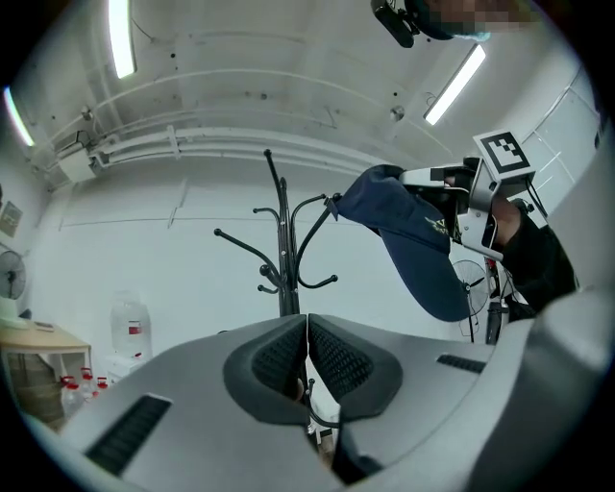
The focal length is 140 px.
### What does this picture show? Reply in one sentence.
A wide-angle view past a gripper shows a dark blue cap held by another gripper device next to a black coat rack in a white room.

### In terms of distance from the camera, by what margin does pixel [363, 135] exceed pixel [369, 203]?
189 centimeters

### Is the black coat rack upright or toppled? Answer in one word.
Upright

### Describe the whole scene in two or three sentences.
A fisheye camera looks over a grey gripper with black ridged pads toward a black coat rack in a white-walled room. On the right, a second gripper device with a black-and-white square marker holds a navy cap near the rack. Fans, a wooden table and clear bottles with red caps are around the room, with bright tube lights on the ceiling.

### Kindly provide the distance between pixel [182, 218] and the stand at [285, 260].
157 centimeters

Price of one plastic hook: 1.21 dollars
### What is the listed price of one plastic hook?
One plastic hook is listed at 1.21 dollars.

### At what distance from the camera does pixel [228, 139] appear?
124 centimeters

